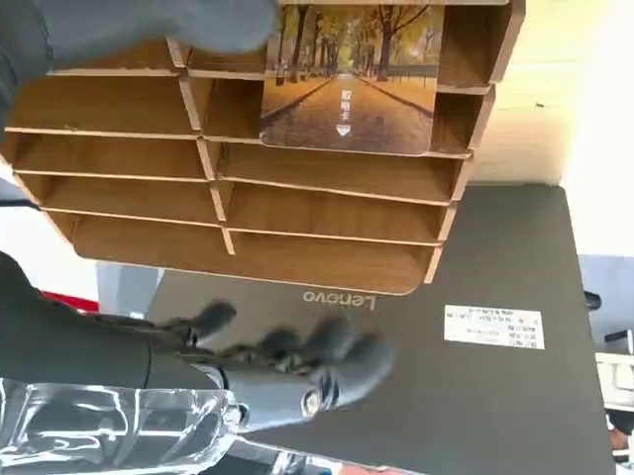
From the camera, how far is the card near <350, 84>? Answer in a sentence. From where the picture was taken, the card near <350, 84> is about 13.3 cm away.
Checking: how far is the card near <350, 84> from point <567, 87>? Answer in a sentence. From the card near <350, 84> to point <567, 87> it is 22.0 cm.
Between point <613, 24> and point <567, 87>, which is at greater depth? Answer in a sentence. Between point <613, 24> and point <567, 87>, the greater distance from the camera belongs to point <567, 87>.
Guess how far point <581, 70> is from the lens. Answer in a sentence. In this image, the depth of point <581, 70> is roughly 27.2 cm.
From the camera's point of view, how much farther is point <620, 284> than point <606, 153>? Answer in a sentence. The distance from the camera to point <620, 284> minus the distance to point <606, 153> comes out to 241.8 cm.
